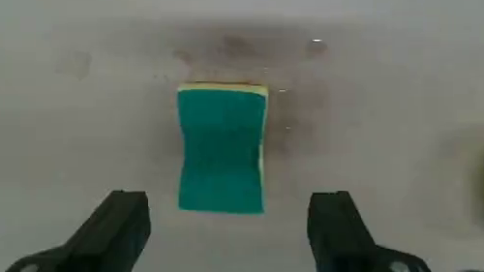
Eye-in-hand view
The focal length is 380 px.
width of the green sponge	60 mm
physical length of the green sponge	101 mm
